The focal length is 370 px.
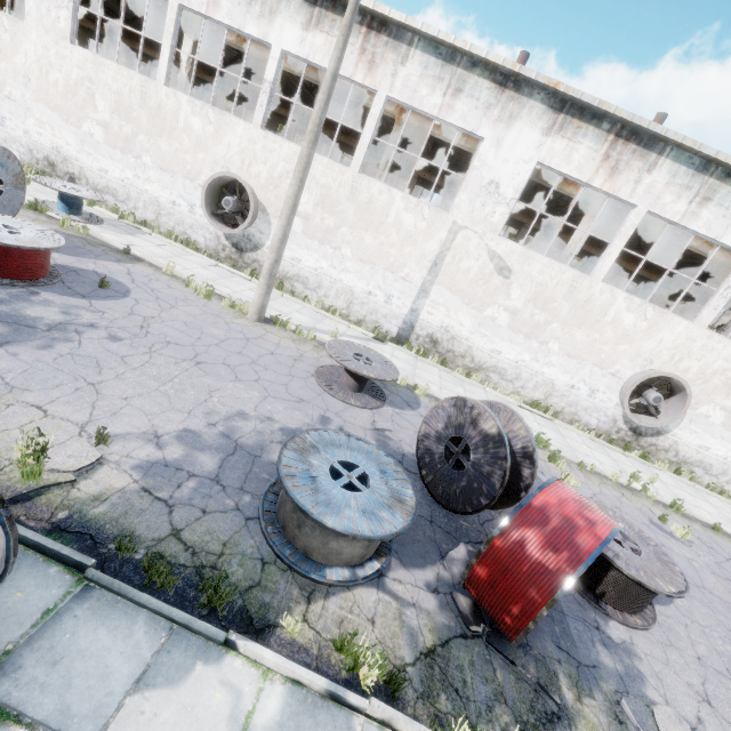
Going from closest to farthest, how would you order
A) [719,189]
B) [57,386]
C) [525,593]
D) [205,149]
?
[525,593] → [57,386] → [719,189] → [205,149]

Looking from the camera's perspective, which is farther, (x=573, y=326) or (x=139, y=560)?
(x=573, y=326)

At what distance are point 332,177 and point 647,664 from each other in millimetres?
15355

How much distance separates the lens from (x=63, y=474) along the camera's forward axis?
4383mm

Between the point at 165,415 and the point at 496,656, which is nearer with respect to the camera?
the point at 496,656

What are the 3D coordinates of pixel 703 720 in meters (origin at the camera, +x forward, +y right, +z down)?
(5.00, 4.62, 4.86)

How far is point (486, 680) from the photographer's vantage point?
4.29 meters

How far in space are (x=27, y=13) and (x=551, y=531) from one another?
23.7 metres

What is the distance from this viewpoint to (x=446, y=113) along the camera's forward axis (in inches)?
498

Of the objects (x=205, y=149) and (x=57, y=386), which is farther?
(x=205, y=149)

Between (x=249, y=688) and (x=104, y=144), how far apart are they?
19.4m

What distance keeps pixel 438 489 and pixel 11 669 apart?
580 cm

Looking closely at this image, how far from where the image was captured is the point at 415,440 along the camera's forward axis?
28.6 ft

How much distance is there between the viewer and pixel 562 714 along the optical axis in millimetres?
4293

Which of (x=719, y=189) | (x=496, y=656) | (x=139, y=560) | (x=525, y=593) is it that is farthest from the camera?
(x=719, y=189)

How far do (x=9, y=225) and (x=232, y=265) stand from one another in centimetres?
758

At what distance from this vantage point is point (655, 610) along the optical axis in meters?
6.59

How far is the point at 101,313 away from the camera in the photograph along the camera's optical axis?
809cm

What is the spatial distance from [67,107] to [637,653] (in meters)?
23.9

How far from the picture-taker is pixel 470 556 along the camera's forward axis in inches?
232

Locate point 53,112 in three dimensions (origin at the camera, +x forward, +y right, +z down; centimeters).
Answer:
(1501, -1283, -1039)

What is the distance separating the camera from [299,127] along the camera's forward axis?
30172 millimetres

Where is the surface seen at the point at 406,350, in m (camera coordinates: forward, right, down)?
(14.72, 1.63, -0.62)
